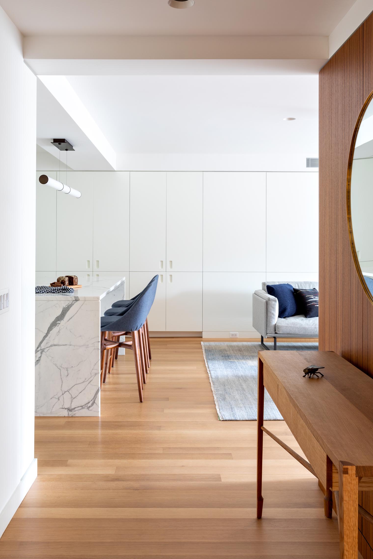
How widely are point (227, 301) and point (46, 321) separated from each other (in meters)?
3.27

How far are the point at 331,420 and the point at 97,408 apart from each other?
2427 millimetres

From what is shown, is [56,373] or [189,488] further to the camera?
[56,373]

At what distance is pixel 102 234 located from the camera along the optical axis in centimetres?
613

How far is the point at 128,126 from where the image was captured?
4.57 metres

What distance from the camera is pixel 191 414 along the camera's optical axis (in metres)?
3.39

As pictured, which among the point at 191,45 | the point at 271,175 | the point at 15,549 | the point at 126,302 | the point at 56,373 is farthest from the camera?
the point at 271,175

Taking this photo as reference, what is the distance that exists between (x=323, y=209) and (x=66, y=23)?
158cm

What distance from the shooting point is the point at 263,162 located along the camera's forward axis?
6.10 metres

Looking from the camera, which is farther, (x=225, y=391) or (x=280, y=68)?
(x=225, y=391)

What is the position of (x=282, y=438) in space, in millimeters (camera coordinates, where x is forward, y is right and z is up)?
(2954, 626, -1044)

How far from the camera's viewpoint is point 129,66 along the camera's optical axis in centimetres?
230

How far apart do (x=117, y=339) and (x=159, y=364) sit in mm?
903

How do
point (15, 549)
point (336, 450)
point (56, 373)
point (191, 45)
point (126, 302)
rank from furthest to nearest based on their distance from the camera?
1. point (126, 302)
2. point (56, 373)
3. point (191, 45)
4. point (15, 549)
5. point (336, 450)

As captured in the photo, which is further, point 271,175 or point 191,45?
point 271,175

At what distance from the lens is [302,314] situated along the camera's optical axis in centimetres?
530

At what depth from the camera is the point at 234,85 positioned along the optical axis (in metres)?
3.35

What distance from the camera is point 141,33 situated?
7.15 ft

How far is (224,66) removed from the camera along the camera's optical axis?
231 cm

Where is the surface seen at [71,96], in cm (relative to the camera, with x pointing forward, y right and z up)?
(340, -89, 142)

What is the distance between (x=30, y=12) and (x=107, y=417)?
2.62 meters

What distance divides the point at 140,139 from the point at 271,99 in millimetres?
1905

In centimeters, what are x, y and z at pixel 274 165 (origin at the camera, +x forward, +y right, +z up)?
(610, 121, 158)
